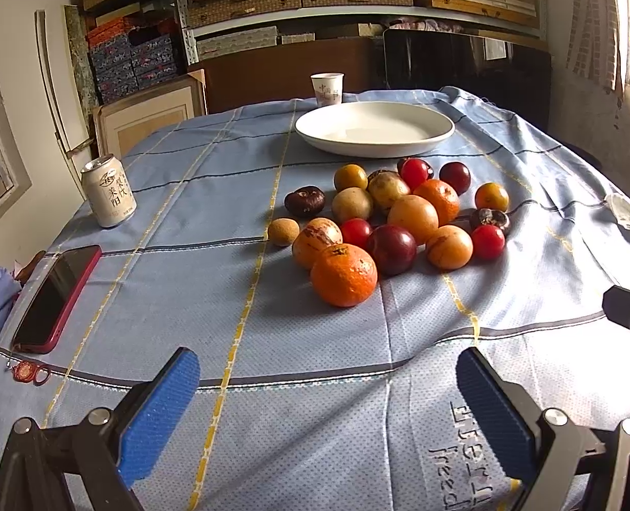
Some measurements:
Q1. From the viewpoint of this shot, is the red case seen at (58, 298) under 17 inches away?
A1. Yes

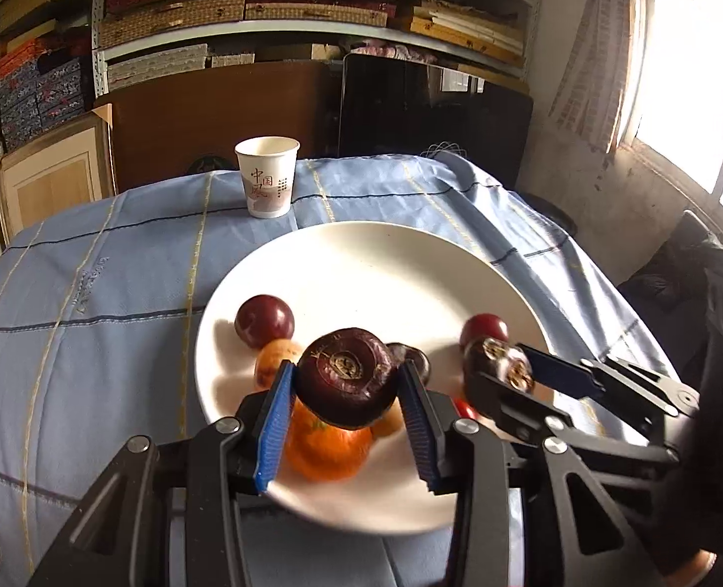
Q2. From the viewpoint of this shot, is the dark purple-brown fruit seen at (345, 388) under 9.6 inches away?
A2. Yes

